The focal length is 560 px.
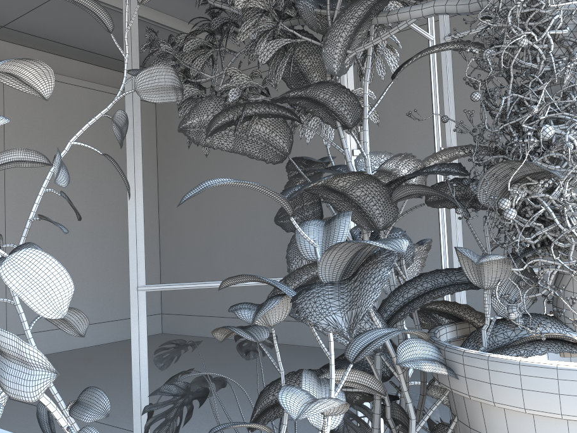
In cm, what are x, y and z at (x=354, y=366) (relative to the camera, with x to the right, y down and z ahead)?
(16, 36, 135)

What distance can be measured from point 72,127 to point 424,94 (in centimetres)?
490

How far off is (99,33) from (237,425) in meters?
7.74

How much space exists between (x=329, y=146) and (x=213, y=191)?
698 centimetres

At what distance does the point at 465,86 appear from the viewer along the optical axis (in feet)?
20.2

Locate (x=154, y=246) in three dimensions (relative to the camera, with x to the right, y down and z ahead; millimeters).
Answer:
(-2162, 492, 9037)

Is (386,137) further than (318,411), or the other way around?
(386,137)

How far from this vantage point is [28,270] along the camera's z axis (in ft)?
1.99

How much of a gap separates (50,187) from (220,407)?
455cm

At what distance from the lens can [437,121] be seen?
269cm

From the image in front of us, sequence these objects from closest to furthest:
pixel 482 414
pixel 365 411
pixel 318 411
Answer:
pixel 318 411 < pixel 482 414 < pixel 365 411

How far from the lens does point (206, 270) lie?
334 inches

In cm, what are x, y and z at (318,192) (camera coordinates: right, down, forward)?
(7, -5, 121)

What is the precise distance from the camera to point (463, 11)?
1160 mm

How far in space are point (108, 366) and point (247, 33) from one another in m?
5.97

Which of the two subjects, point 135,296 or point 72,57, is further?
point 72,57

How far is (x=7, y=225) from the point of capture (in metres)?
7.15

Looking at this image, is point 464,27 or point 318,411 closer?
point 318,411

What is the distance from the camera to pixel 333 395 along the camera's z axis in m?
0.82

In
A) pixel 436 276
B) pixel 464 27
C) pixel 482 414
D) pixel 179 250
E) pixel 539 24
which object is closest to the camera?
pixel 482 414

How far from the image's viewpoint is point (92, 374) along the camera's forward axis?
608cm

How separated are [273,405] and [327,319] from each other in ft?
1.85

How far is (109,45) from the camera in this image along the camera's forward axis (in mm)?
8116
